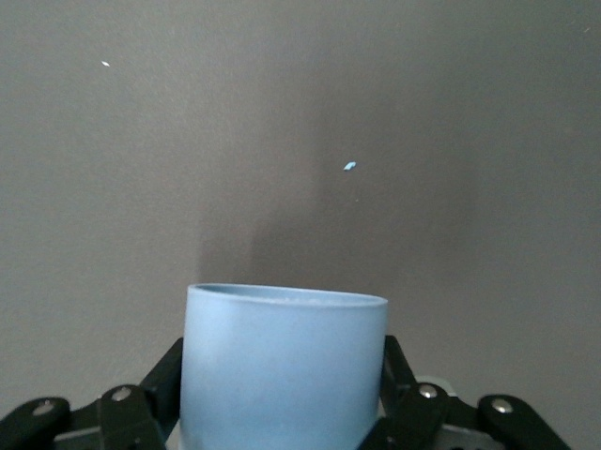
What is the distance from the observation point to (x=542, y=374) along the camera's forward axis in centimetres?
21.3

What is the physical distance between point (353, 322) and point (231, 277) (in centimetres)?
10.5

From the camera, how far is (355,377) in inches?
4.44

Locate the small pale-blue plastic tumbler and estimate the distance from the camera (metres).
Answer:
[285,371], 0.104 metres

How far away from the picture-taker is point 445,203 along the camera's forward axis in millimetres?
219

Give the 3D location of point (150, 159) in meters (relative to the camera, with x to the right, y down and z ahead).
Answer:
(-0.086, -0.038, 0.205)

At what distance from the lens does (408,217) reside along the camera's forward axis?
21.6 centimetres

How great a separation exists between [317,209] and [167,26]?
14.1cm

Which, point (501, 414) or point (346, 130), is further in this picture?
point (346, 130)

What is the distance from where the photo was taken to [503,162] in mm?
225

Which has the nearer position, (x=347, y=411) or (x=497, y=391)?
(x=347, y=411)

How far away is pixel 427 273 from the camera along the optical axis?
0.699 feet

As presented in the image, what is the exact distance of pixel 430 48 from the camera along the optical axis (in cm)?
22.9

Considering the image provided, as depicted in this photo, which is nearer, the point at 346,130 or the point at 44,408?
the point at 44,408

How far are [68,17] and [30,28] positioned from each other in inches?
0.84

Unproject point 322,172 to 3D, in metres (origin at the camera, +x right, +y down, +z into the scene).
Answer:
(0.011, -0.032, 0.213)

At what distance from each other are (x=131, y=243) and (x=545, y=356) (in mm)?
248

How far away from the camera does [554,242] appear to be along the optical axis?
22.3cm
